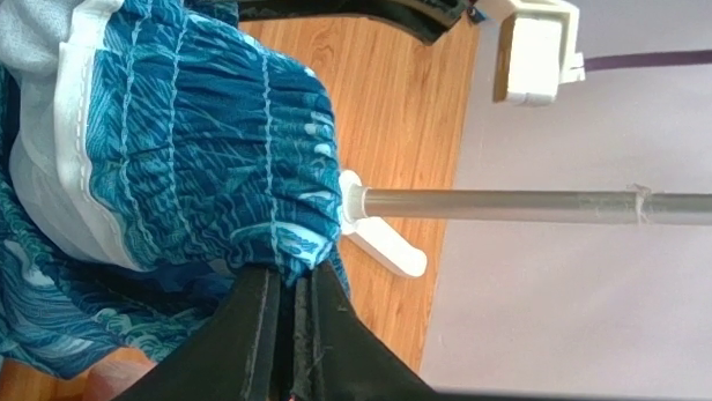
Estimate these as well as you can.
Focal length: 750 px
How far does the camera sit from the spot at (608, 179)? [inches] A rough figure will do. 34in
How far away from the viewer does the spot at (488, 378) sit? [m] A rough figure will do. 0.85m
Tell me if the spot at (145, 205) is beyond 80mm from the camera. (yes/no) yes
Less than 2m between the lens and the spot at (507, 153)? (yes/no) yes
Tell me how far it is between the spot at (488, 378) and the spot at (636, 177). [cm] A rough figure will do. 27cm
